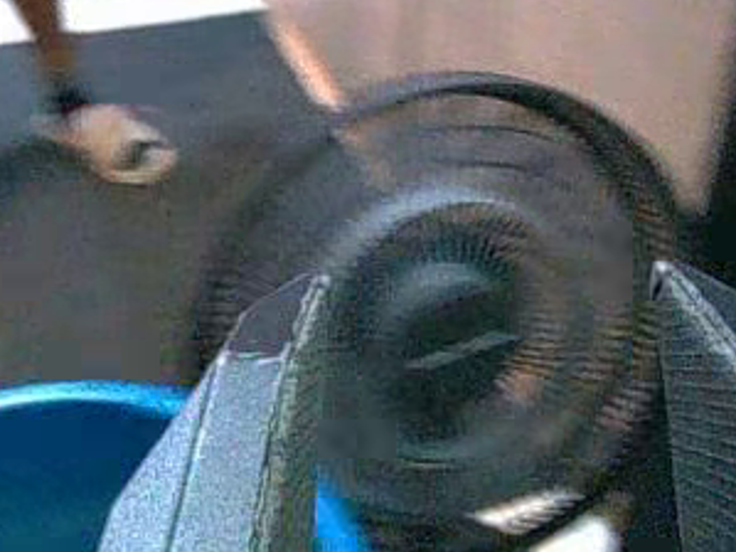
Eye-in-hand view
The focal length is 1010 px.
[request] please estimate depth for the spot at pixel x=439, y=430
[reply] roughly 60.8 centimeters
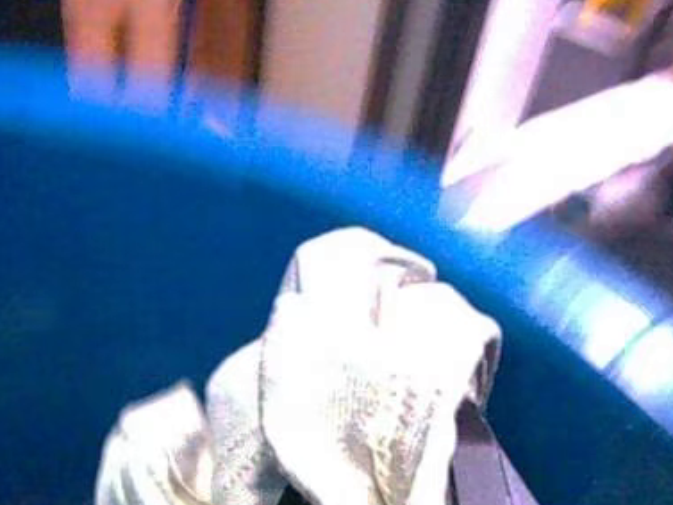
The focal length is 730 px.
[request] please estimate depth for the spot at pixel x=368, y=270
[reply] roughly 11.2 centimeters
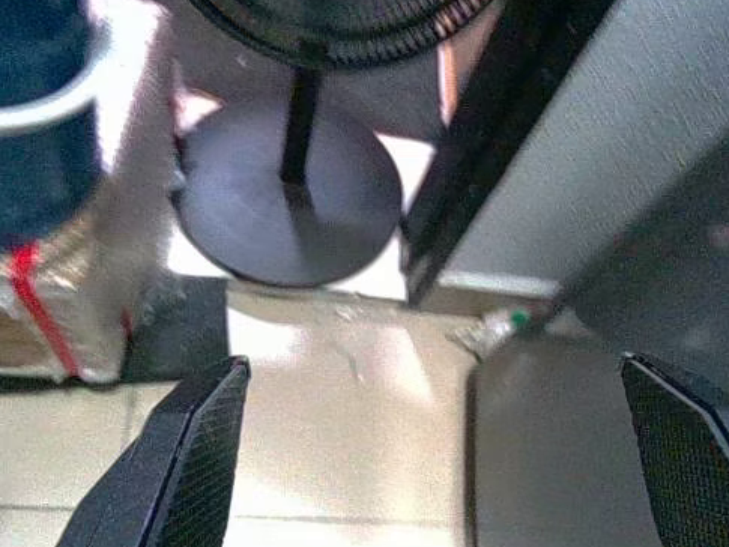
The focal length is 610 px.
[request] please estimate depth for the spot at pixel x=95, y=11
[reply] roughly 43.0 centimeters
